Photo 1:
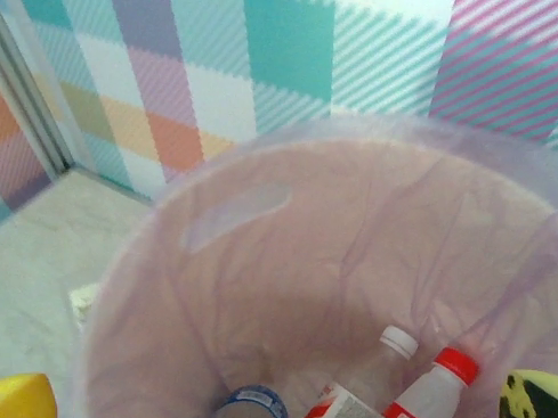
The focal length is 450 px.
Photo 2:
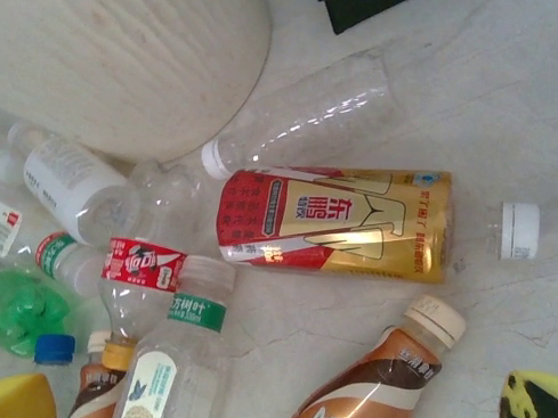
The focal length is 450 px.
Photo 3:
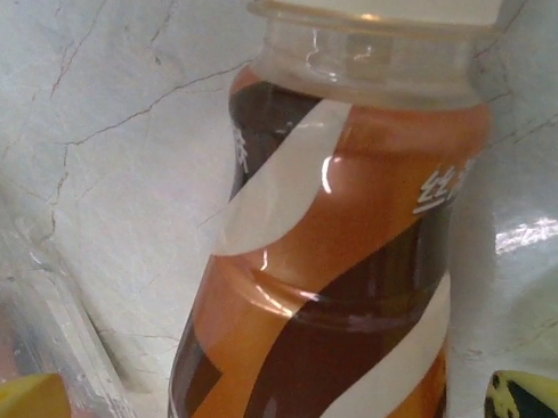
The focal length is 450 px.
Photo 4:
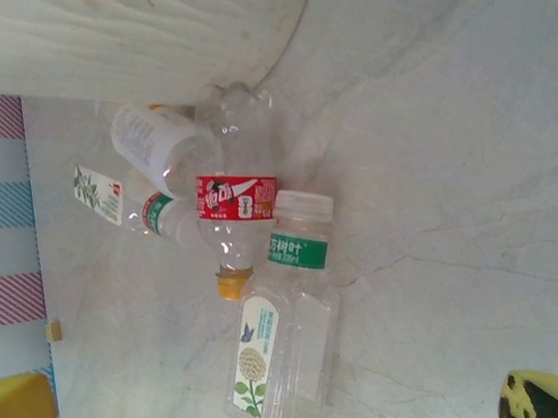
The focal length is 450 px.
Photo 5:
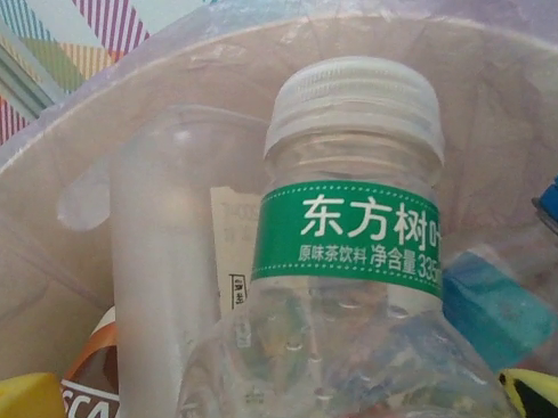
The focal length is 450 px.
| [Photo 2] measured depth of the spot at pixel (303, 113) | 12 in |
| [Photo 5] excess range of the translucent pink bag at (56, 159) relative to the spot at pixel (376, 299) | 4 in |
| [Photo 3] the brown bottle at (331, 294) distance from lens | 3 in |
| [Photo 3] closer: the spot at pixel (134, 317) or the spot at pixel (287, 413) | the spot at pixel (287, 413) |
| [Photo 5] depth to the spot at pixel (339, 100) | 4 in |
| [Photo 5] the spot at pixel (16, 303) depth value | 7 in |
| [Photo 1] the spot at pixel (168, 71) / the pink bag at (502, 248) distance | 15 in |
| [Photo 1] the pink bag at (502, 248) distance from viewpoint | 11 in |
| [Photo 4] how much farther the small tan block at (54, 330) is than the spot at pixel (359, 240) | 16 in |
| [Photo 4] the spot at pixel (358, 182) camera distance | 12 in |
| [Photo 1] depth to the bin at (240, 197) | 12 in |
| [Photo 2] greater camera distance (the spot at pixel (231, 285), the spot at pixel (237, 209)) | the spot at pixel (231, 285) |
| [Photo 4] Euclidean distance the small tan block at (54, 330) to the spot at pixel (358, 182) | 25 in |
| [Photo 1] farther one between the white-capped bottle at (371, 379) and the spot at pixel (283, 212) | the white-capped bottle at (371, 379) |
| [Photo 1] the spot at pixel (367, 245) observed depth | 14 in |
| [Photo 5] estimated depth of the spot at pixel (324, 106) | 4 in |
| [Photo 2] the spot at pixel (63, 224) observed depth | 14 in |
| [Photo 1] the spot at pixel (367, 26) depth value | 14 in |
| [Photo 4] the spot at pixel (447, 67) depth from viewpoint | 10 in |
